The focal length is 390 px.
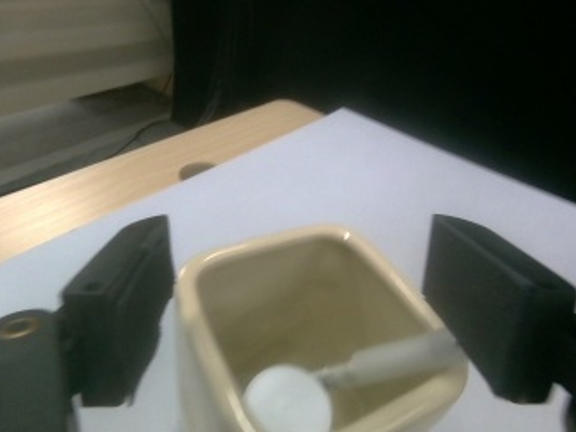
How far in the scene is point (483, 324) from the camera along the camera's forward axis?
8.2cm

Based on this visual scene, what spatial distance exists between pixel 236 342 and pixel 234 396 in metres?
0.08

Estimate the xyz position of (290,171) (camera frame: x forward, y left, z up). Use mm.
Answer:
(406, -2, 46)

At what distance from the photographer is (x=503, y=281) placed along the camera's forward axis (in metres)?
0.08

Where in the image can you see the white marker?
[357, 373]

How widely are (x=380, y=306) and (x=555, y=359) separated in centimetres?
8.6

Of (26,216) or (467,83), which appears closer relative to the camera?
(26,216)

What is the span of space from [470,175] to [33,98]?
1411 mm

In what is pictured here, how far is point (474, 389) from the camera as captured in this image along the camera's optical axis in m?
0.24

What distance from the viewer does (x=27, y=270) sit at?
24.9 centimetres

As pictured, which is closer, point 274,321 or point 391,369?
point 391,369

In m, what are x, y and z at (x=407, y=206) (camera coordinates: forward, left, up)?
(0.391, -0.116, 0.010)

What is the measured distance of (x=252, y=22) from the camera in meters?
1.24

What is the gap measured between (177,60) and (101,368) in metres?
1.57

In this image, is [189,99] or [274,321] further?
[189,99]

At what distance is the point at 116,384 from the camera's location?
0.224ft

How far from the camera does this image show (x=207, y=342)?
11.4 centimetres

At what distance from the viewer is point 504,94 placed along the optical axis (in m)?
0.64
